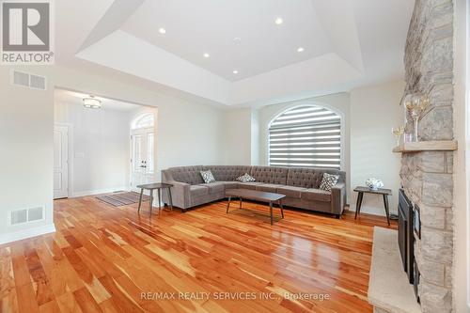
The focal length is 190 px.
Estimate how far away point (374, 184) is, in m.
3.693
